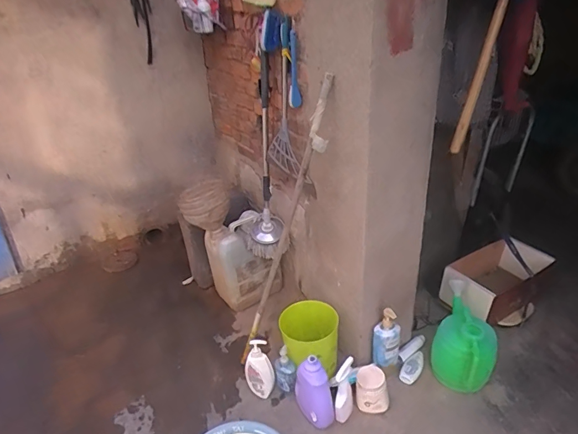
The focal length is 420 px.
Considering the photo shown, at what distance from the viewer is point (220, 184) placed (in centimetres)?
180.1

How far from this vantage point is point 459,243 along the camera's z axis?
6.192 feet

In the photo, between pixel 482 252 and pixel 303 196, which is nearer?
pixel 303 196

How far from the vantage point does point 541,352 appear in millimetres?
1715

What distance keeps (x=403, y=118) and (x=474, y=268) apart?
1075 millimetres

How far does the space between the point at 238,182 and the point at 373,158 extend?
1.255 m

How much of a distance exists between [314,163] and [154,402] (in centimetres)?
111.4

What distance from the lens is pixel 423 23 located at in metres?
1.156

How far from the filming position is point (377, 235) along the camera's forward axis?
1402mm

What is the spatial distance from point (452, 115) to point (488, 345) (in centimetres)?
83.1

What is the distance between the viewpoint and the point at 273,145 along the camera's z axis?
177.1cm

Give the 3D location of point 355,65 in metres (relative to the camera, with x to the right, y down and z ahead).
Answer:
(0.188, -0.428, 1.196)

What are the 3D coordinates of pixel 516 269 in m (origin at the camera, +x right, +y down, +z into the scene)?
(1.074, 0.247, 2.006)

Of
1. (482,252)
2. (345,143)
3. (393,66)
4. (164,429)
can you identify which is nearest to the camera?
(393,66)

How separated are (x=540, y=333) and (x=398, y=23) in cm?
146.0

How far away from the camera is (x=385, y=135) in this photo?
1.258 metres

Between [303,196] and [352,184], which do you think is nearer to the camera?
[352,184]

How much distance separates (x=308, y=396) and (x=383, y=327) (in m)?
0.358

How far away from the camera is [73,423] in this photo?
1.625 meters

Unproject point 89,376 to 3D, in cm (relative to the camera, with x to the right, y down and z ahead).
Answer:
(-85.7, 68.8, 182.8)

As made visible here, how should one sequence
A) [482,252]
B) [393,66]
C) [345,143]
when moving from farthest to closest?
[482,252]
[345,143]
[393,66]

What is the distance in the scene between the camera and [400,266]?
4.949 feet

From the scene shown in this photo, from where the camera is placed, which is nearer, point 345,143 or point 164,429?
point 345,143
